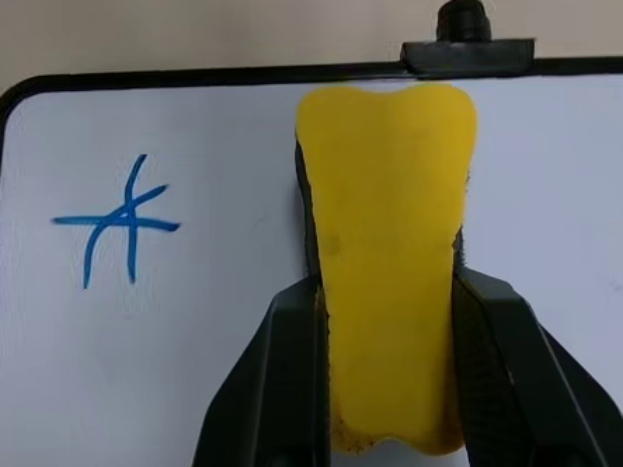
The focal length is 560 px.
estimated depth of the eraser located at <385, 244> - 0.093 m.
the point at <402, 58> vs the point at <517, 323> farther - The point at <402, 58>.
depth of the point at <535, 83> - 0.132 m.
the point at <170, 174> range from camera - 0.129 m.
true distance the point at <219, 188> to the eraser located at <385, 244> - 0.050 m.
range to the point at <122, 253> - 0.125 m.
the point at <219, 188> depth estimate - 0.128 m.
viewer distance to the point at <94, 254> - 0.125 m.
